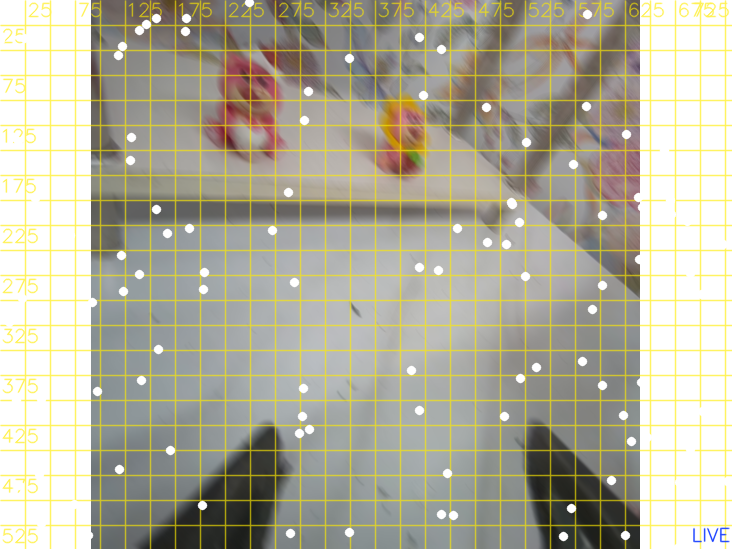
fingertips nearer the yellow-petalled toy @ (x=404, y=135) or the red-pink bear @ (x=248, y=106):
the red-pink bear
